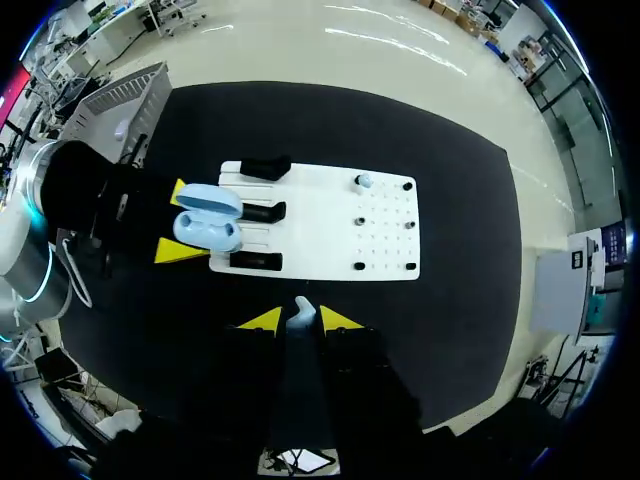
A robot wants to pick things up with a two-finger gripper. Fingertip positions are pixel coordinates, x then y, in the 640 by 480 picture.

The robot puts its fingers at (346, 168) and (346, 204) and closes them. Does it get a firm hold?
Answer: No

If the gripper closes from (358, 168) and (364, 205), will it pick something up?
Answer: Yes

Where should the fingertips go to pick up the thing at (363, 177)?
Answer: [[349, 176], [372, 196]]

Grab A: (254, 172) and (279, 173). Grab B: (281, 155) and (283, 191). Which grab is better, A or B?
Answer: B

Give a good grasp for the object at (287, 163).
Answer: [[264, 189], [268, 158]]

